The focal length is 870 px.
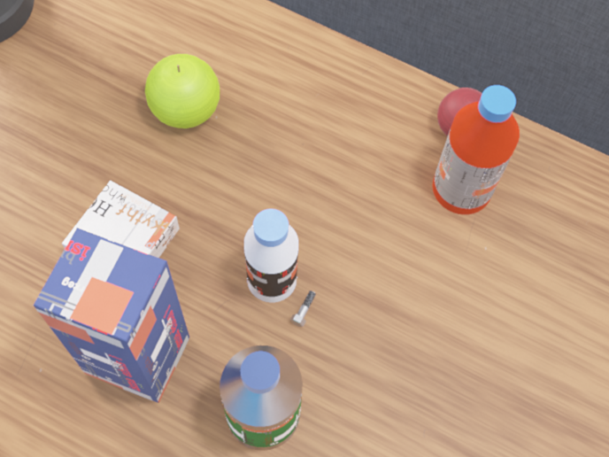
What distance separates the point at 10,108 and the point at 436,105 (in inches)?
17.98

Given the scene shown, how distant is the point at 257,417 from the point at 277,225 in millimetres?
161

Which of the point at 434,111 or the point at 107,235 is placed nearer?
the point at 107,235

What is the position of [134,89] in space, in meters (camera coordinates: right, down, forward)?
(-0.183, -0.151, 0.939)

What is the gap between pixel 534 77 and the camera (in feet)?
4.484

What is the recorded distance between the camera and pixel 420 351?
823 mm

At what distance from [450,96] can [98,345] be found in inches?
17.32

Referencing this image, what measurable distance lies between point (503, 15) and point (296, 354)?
2.330ft

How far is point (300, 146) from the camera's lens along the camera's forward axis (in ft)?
2.999

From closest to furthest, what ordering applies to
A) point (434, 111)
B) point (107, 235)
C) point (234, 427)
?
point (234, 427) → point (107, 235) → point (434, 111)

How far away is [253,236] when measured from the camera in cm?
75.2

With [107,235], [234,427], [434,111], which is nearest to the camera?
[234,427]

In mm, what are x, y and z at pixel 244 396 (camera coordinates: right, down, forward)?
(-47, 131, 678)

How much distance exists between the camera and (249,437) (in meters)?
0.737

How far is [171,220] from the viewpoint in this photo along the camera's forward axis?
0.842m

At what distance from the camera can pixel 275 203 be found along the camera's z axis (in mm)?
885

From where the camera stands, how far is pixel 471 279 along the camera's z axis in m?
0.855

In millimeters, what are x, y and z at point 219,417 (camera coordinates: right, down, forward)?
(-78, 172, 792)

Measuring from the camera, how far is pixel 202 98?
87.0 cm

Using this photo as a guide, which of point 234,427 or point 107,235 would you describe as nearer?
point 234,427

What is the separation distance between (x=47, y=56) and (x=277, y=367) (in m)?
0.489

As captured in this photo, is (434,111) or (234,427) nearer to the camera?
(234,427)

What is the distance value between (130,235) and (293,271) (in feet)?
0.539
